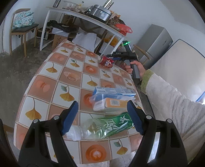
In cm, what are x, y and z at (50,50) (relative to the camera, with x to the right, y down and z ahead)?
(-91.3, -55.2, 106.8)

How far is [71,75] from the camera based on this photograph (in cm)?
33.5

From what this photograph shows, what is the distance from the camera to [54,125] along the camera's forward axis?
0.060 m

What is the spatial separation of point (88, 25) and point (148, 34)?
1.698 metres

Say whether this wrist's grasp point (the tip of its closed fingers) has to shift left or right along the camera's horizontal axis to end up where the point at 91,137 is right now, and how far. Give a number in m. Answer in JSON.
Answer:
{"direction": "left", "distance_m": 0.030}

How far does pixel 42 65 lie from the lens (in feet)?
0.900

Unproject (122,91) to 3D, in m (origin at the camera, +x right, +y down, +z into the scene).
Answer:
(0.087, 0.040, 0.337)

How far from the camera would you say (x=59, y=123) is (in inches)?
2.67

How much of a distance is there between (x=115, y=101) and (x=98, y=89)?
0.257ft

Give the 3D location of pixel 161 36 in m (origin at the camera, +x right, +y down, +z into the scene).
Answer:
(1.470, -1.164, 1.326)

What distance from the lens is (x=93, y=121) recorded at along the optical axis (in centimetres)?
18.5

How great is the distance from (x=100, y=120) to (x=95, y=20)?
101.6 centimetres

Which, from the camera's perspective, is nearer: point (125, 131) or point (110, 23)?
point (125, 131)

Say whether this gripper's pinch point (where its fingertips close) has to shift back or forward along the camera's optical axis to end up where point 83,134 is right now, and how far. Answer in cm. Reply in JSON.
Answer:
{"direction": "forward", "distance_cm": 2.4}

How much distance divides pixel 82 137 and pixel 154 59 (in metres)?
2.375

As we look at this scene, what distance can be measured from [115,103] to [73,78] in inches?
8.19

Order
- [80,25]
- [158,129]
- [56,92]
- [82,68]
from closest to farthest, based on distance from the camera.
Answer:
[158,129] → [56,92] → [82,68] → [80,25]

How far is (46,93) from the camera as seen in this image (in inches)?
8.49

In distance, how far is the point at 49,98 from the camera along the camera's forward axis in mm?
211

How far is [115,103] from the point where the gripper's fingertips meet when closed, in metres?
0.124

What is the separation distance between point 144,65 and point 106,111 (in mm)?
1734

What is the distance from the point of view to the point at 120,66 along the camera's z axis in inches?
68.26

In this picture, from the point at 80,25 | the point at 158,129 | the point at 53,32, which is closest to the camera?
the point at 158,129

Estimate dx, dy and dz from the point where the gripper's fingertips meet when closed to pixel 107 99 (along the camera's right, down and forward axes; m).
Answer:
(0.013, 0.016, 0.103)

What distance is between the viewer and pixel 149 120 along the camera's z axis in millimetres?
69

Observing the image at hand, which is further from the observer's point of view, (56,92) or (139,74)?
(139,74)

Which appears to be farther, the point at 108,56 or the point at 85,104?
the point at 108,56
